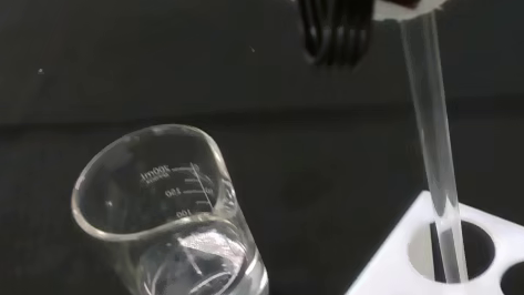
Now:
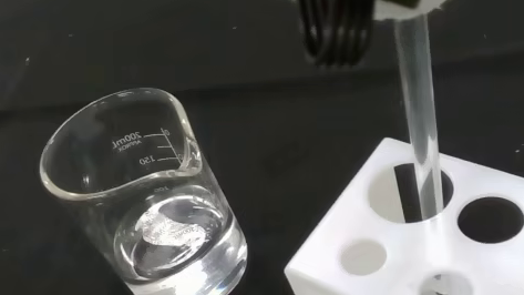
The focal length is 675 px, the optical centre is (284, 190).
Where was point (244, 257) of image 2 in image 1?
[265, 291]
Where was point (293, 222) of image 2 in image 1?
[314, 256]
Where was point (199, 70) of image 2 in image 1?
[217, 91]
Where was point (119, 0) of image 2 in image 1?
[134, 12]
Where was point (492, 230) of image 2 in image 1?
out of view
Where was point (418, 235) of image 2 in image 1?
out of view
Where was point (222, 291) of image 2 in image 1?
out of view
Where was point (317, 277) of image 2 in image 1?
out of view
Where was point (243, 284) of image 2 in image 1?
out of view
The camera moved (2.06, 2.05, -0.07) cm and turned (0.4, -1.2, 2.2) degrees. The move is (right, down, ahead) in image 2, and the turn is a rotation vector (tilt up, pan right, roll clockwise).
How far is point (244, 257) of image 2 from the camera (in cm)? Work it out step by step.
In image 1: (265, 291)
Lens distortion: small
Corrected for the turn = (265, 291) rotated by (-0.4, 1.2, -2.2) degrees = (283, 296)
Disparity in x = 283 - 244 = 39 px
Pixels from centre = 283 - 284 = -1 px
Depth = (focal length * move right - pixels from centre * move ahead) / disparity = (675 * 2.06 - (-1) * (-0.07)) / 39 = (1390.5 - 0.07) / 39 = 1390.43 / 39 = 35.7 cm
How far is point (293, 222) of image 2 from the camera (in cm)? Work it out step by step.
In image 1: (314, 256)
Lens distortion: small
Corrected for the turn = (314, 256) rotated by (-0.4, 1.2, -2.2) degrees = (331, 259)
Disparity in x = 331 - 293 = 38 px
Pixels from centre = 331 - 284 = 47 px
Depth = (focal length * move right - pixels from centre * move ahead) / disparity = (675 * 2.06 - 47 * (-0.07)) / 38 = (1390.5 - (-3.29)) / 38 = 1393.79 / 38 = 36.7 cm
